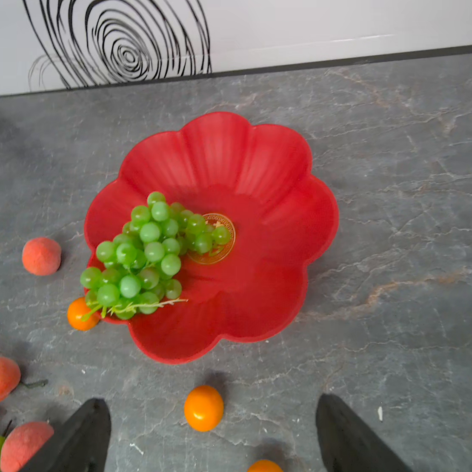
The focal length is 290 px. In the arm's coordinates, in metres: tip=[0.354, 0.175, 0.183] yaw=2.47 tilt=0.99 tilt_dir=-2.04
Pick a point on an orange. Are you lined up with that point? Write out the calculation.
Orange: at (205, 402)
Spot straight below the gripper: (267, 411)
Offset right in the image ≈ -0.046 m
Offset up in the image ≈ 0.006 m
Image right, in the arm's axes = (cos(yaw), sin(yaw)) = (cos(2.47), sin(2.47)) = (-0.783, 0.622)
Image up, in the arm's axes = (-sin(yaw), cos(yaw)) = (-0.622, -0.783)
Move = offset right · image right + offset up · image up = -0.046 · (-0.783, 0.622) + 0.006 · (-0.622, -0.783) = (0.032, -0.033) m
New position = tip + move = (0.354, 0.175) + (0.032, -0.033) = (0.386, 0.142) m
Distance to move = √(0.032² + (-0.033)²) = 0.046 m
Lined up (within 0.02 m)? 0.046 ≥ 0.02, so no
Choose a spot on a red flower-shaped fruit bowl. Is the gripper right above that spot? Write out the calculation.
Red flower-shaped fruit bowl: at (225, 166)
Spot straight below the gripper: (267, 411)
Offset right in the image ≈ -0.023 m
Offset up in the image ≈ 0.240 m
Image right, in the arm's axes = (cos(yaw), sin(yaw)) = (cos(2.47), sin(2.47)) = (-0.783, 0.622)
Image up, in the arm's axes = (-sin(yaw), cos(yaw)) = (-0.622, -0.783)
Move = offset right · image right + offset up · image up = -0.023 · (-0.783, 0.622) + 0.240 · (-0.622, -0.783) = (-0.131, -0.202) m
New position = tip + move = (0.354, 0.175) + (-0.131, -0.202) = (0.223, -0.027) m
Distance to move = √((-0.131)² + (-0.202)²) = 0.241 m
Lined up (within 0.02 m)? 0.241 ≥ 0.02, so no
